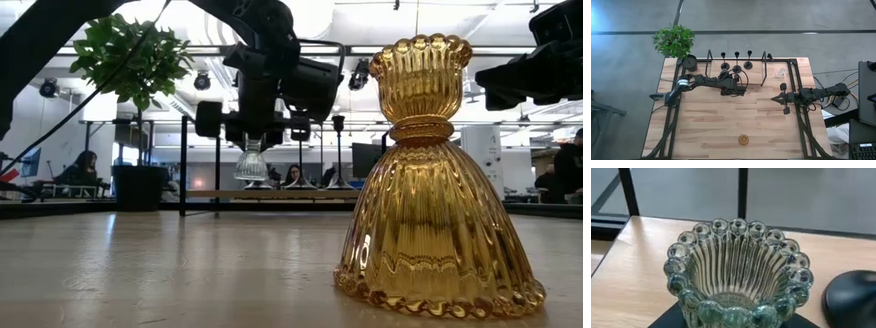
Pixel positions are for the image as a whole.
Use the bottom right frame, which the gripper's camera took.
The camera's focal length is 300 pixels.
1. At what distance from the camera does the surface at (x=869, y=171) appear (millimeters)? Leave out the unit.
2268
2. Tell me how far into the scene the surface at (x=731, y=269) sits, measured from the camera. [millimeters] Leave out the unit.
101
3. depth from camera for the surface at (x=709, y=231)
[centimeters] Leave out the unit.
9.6
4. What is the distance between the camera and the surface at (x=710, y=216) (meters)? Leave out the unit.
1.807
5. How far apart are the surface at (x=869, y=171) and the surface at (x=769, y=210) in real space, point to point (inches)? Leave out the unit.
35.8
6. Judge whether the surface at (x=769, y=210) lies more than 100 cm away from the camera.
Yep.
